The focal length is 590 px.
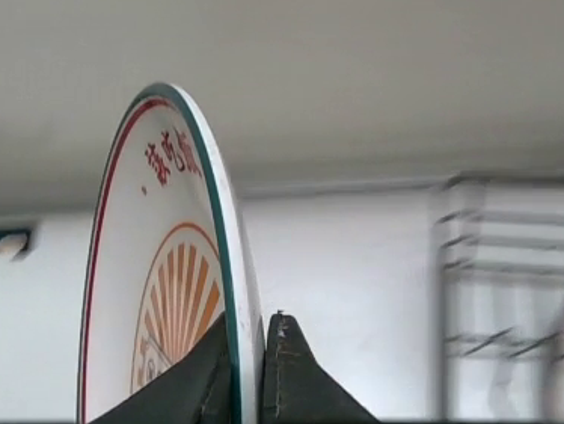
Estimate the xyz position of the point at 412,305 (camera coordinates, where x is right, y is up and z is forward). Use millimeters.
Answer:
(103, -74, 466)

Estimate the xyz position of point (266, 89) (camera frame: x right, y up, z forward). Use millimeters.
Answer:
(-12, 92, 458)

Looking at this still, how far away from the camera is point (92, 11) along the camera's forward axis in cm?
39.5

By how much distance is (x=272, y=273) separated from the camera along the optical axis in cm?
49.0

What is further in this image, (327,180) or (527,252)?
(327,180)

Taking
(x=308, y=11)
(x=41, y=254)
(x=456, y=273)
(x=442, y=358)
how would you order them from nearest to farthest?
(x=308, y=11)
(x=442, y=358)
(x=456, y=273)
(x=41, y=254)

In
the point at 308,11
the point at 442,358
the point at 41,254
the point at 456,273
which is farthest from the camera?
the point at 41,254

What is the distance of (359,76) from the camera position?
0.45 metres

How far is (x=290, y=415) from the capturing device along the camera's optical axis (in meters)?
0.08

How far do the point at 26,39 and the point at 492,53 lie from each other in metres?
0.33

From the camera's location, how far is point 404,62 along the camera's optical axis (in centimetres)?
43.8

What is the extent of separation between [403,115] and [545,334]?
0.667 ft

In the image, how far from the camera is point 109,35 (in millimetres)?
412

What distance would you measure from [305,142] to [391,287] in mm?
142

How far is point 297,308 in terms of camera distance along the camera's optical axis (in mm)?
472

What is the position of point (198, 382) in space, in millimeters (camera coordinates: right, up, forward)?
(-14, -28, 95)

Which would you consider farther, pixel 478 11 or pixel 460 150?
pixel 460 150

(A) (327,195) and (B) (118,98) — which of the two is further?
(A) (327,195)

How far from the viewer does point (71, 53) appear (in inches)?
16.68

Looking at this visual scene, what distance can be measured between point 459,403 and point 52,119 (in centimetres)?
38.3

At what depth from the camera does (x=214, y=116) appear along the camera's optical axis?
18.88 inches

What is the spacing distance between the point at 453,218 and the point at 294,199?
0.449ft

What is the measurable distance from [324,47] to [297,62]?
0.02 meters
